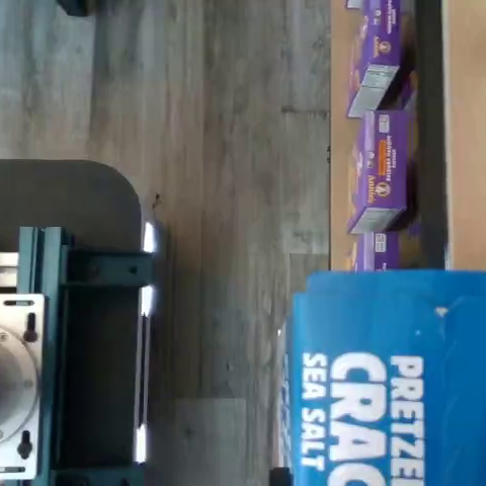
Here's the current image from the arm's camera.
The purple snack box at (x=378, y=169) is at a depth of 81.1 centimeters.
